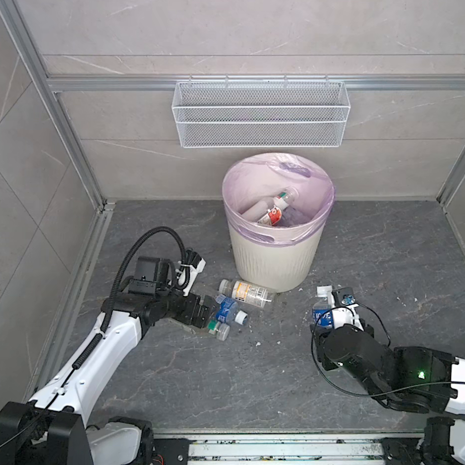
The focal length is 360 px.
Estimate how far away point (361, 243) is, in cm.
112.0
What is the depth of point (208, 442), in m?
0.785
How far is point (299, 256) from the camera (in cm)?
87.5
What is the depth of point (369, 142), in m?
1.097
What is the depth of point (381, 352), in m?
0.532
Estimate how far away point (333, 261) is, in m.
1.070
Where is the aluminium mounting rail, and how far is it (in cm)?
(338, 456), 76.5 cm
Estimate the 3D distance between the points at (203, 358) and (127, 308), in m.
0.365
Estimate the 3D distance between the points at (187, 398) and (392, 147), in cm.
90.8
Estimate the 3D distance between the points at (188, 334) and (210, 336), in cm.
5.6
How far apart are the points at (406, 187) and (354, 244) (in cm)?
30.8
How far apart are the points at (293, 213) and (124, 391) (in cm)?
60.2
